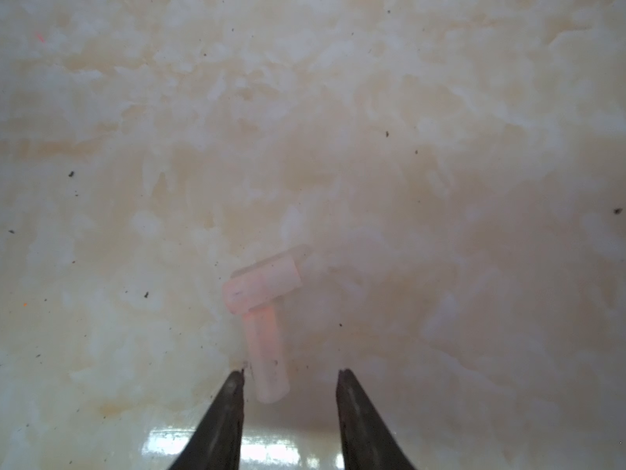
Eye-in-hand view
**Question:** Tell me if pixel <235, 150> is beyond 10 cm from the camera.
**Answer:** Yes

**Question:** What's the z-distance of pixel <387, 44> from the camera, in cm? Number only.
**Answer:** 15

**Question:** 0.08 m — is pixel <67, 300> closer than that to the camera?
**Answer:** No

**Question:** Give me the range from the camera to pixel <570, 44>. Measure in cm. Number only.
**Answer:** 16

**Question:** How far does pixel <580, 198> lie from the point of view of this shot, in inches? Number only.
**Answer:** 6

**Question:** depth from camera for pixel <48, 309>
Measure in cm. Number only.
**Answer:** 12

